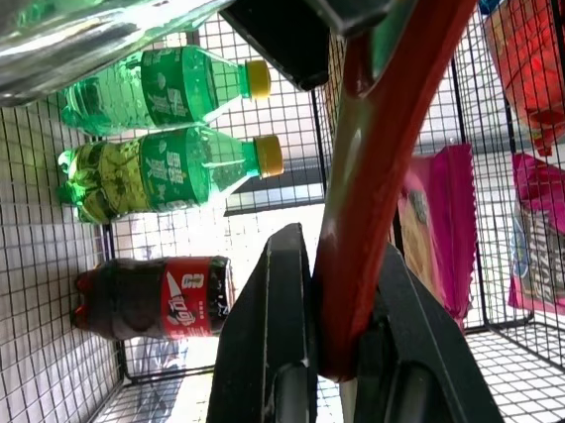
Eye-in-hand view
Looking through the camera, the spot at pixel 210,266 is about 27.9 cm away.
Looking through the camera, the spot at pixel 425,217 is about 16.2 cm away.
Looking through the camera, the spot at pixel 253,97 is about 30.4 cm away.
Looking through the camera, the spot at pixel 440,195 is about 15.7 cm away.
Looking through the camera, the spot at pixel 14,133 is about 23.1 cm away.
